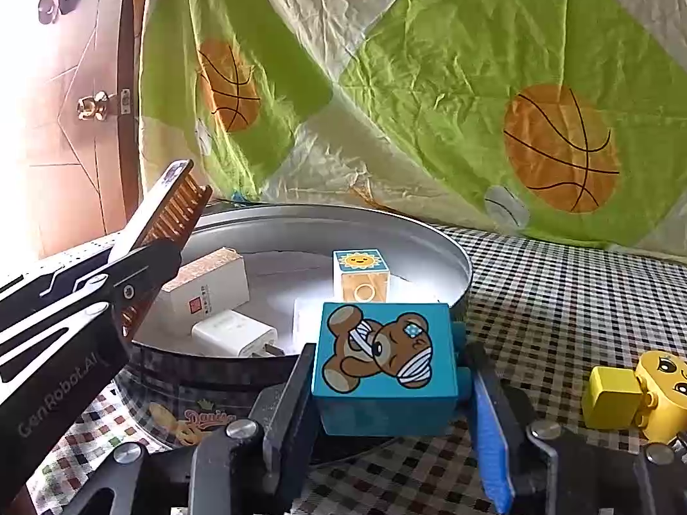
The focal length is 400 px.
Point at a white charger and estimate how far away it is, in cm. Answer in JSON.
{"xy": [232, 333], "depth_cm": 23.3}
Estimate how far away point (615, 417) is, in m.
0.185
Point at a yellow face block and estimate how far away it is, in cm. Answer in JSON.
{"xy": [668, 394], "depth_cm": 17.0}
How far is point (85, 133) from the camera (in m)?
0.690
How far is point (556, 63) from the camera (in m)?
0.408
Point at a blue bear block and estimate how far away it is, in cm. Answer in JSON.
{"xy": [386, 362], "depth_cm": 10.0}
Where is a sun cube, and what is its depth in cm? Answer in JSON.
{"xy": [360, 276], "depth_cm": 24.6}
